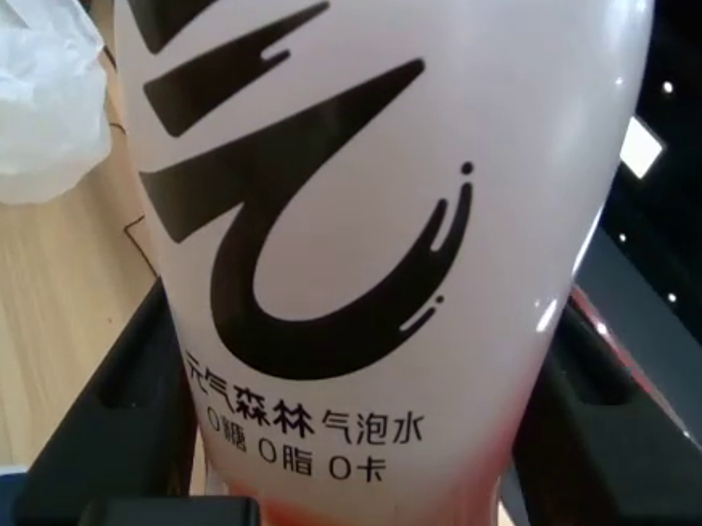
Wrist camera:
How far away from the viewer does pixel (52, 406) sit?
23.7 cm
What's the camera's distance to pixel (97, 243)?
38.1 cm
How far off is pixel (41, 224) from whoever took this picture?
31.8 cm
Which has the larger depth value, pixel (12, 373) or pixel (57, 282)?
Pixel (57, 282)
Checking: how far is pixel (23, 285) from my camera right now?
26.6 cm
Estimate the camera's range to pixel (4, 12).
28.0 cm
